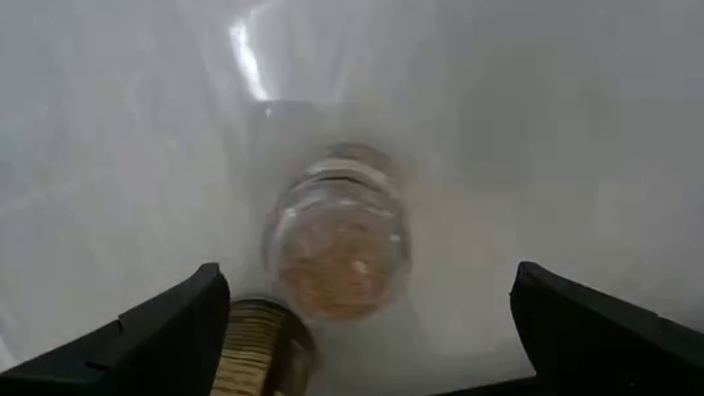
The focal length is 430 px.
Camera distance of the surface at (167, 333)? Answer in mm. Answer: I'd estimate 70 mm.
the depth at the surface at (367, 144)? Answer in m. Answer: It's 0.150 m away.
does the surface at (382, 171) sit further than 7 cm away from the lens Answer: Yes.
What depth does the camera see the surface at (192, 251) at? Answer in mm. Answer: I'd say 165 mm.
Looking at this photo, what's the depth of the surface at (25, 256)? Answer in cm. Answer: The camera is 16.8 cm from the surface at (25, 256).
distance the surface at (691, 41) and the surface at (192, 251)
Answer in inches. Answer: roughly 7.2 in
